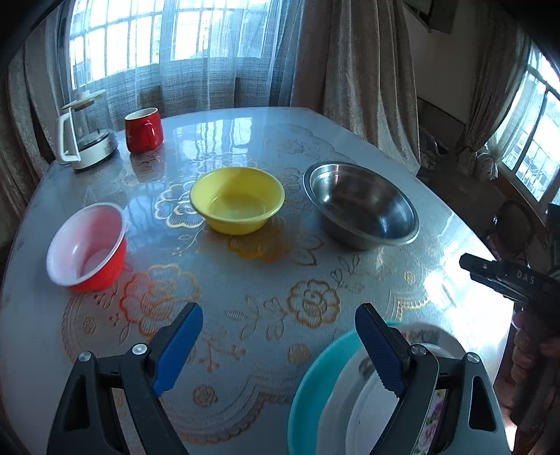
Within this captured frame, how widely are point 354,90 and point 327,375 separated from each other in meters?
1.00

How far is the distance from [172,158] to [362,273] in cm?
39.0

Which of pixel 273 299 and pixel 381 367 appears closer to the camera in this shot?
pixel 381 367

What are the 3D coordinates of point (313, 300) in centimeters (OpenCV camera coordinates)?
(3.7, 5.8, 21.8)

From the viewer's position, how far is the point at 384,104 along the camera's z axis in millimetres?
876

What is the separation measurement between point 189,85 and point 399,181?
854mm

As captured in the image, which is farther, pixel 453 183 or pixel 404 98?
pixel 453 183

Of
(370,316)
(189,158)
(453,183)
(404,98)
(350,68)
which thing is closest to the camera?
(370,316)

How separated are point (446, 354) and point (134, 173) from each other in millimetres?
531

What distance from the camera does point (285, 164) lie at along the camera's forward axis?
1.281 feet

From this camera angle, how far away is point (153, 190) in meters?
0.29

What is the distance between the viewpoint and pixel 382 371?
0.07m

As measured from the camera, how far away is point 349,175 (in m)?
0.33

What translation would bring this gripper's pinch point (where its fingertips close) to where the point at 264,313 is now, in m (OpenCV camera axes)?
(-0.013, 0.032, 0.070)

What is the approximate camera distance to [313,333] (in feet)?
0.63

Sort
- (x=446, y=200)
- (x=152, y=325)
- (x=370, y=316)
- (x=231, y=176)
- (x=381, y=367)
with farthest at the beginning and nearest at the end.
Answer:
(x=446, y=200)
(x=231, y=176)
(x=152, y=325)
(x=370, y=316)
(x=381, y=367)

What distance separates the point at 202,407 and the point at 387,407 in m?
0.16

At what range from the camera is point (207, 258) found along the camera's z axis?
0.23 metres

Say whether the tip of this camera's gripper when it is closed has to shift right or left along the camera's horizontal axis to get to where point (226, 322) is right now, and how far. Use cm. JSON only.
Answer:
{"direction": "left", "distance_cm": 4.8}

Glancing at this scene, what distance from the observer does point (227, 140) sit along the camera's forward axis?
436mm

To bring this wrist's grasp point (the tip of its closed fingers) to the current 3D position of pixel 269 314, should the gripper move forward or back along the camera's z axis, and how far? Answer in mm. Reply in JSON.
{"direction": "forward", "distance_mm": 70}

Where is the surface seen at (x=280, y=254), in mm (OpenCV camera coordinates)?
(3, 12, 251)

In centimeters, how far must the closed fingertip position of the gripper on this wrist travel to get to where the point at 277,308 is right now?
8.1

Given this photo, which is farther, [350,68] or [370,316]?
[350,68]

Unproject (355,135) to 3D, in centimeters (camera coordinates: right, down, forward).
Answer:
(24.9, -35.0, 59.8)

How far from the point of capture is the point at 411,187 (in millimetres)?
433

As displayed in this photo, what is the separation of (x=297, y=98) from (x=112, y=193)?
874 millimetres
